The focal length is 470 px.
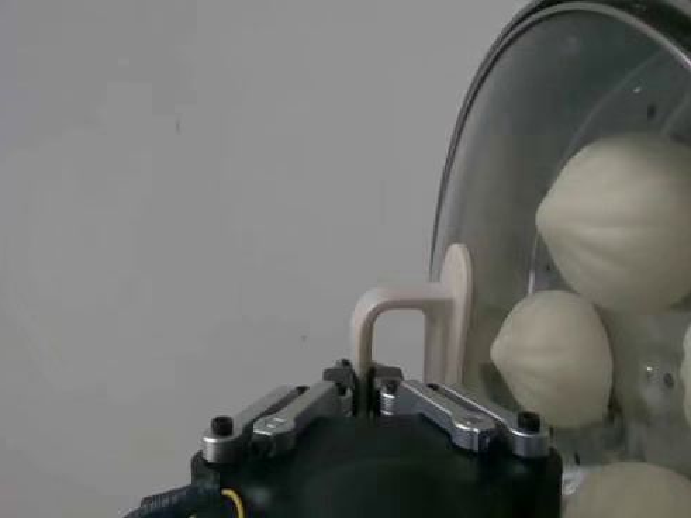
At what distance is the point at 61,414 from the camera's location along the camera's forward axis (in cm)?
51.4

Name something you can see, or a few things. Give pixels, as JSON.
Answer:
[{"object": "steamed baozi", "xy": [628, 218]}]

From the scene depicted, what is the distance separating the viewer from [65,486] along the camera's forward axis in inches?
20.52

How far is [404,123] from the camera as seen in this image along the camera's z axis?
0.49 m

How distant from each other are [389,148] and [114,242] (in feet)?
1.03

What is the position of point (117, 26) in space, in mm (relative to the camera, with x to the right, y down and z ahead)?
(-239, -243, 479)

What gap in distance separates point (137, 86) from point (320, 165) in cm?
21.0

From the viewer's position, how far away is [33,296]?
0.50 m

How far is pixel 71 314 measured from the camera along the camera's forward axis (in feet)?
1.65

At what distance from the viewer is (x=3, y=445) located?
51.4 cm

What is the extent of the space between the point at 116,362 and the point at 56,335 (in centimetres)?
7.2

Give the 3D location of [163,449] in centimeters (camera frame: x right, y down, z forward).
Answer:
(-20.9, 21.9, 52.2)

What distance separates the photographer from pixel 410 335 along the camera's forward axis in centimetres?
51.5

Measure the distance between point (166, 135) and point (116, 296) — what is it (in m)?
0.18

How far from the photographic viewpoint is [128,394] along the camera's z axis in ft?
1.69
